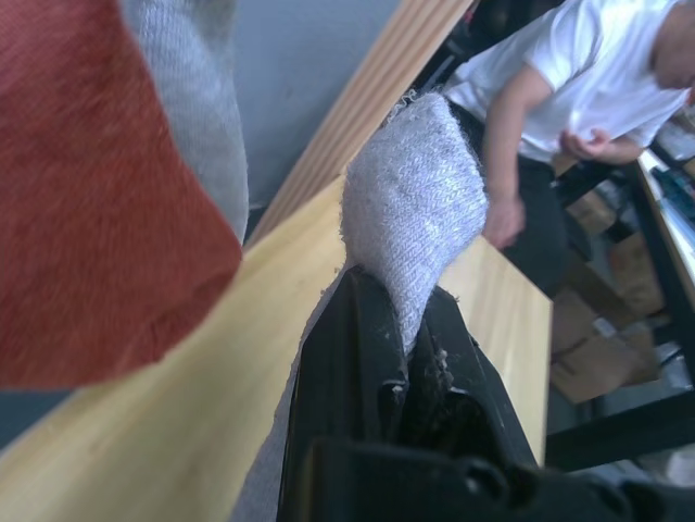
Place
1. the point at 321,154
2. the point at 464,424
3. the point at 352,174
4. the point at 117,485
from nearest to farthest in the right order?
the point at 464,424 < the point at 352,174 < the point at 117,485 < the point at 321,154

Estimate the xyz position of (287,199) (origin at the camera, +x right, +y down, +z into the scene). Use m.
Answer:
(-0.095, -0.112, 0.736)

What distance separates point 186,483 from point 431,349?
21.1cm

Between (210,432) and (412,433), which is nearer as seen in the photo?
(412,433)

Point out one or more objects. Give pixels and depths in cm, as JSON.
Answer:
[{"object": "white shirt", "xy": [564, 97], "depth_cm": 95.2}]

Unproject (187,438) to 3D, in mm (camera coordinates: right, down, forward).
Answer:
(-85, 96, 237)

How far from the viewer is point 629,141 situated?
1023mm

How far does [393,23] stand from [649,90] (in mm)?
774

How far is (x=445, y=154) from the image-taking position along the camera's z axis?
0.070 metres

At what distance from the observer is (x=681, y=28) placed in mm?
868

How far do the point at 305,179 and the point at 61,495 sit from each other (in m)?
0.555

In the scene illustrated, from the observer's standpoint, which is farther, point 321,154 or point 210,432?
point 321,154

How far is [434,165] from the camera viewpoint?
0.227 feet

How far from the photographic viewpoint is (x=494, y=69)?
950 mm

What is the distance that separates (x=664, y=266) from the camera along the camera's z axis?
86.2cm

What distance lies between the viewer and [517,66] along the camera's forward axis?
0.926 meters

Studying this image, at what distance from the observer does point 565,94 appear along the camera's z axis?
3.115ft

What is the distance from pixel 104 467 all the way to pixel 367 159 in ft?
0.716
